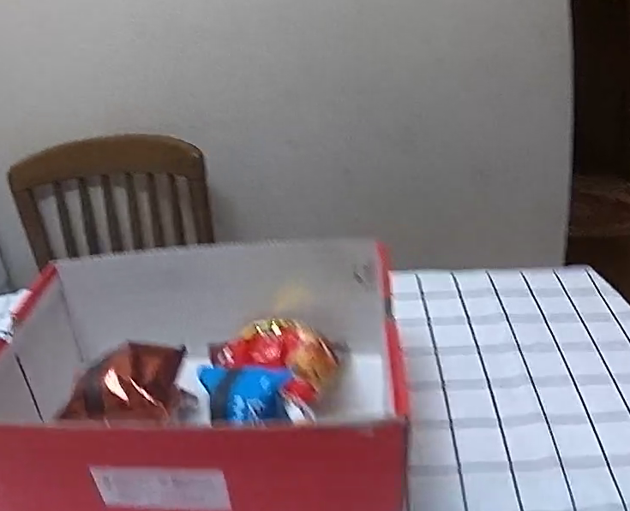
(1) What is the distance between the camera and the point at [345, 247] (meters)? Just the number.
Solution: 0.50
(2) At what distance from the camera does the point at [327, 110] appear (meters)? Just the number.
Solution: 1.25
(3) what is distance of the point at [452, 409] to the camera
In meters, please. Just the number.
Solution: 0.47
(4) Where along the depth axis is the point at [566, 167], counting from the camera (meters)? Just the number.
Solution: 1.32
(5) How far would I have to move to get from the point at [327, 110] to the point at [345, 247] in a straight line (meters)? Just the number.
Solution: 0.80
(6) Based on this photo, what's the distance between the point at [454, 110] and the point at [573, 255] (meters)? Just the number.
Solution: 1.35
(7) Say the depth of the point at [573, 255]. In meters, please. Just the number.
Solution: 2.37
